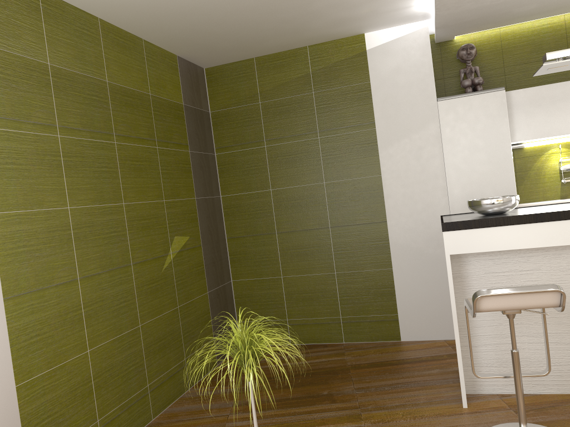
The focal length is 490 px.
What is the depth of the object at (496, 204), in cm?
318.2
